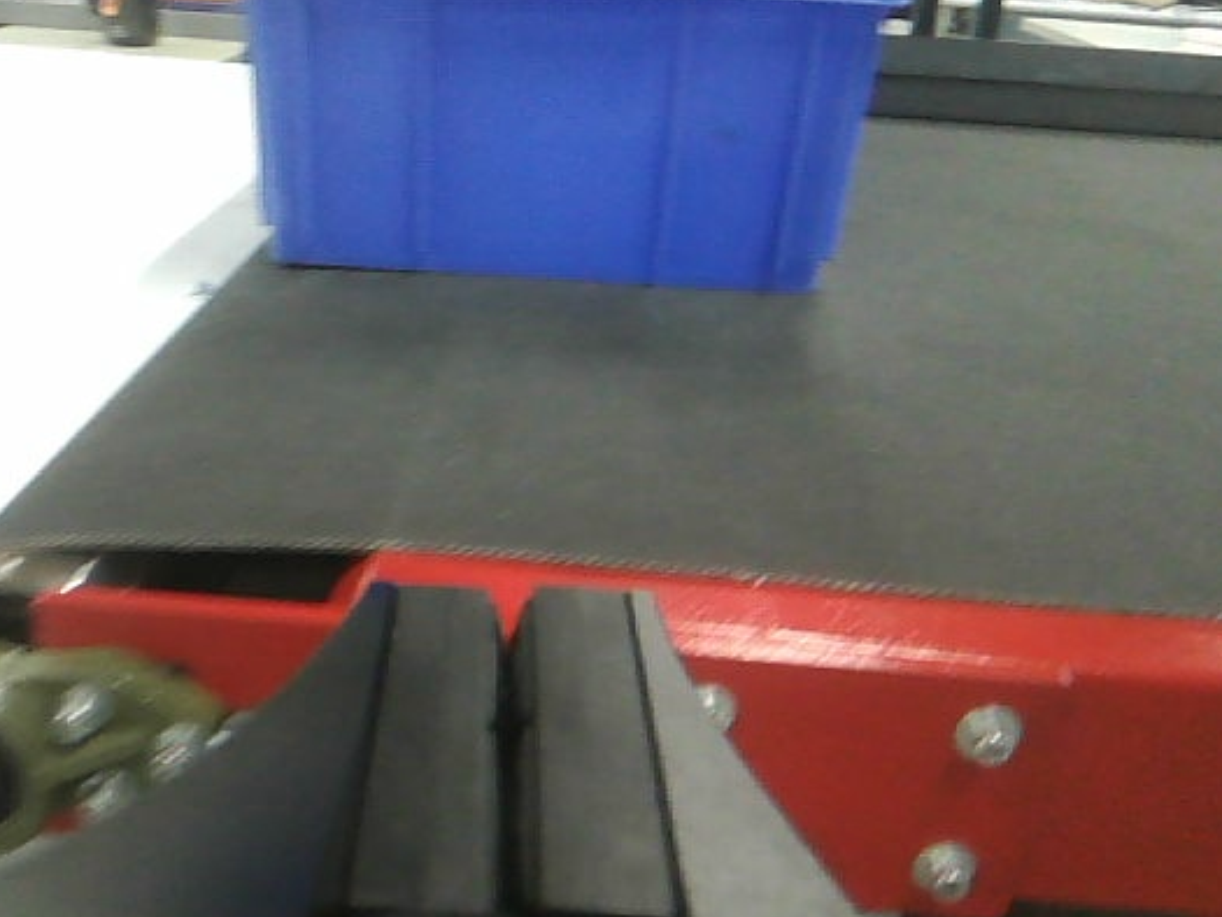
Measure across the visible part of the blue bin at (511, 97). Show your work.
Real span ≈ 32.1 cm
Edges: (258, 82), (862, 118)
Span in pixels = √((862 - 258)² + (118 - 82)²) = 605 px
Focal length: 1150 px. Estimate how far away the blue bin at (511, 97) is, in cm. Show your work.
Depth = focal length × real span / span in pixels = 1150 × 32.1 / 605 = 61.0 cm
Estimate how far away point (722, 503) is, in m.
0.43
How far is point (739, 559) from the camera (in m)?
0.39
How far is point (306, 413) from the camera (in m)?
0.49
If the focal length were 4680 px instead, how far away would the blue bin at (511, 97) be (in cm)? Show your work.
Depth = focal length × real span / span in pixels = 4680 × 32.1 / 605 = 248.3 cm
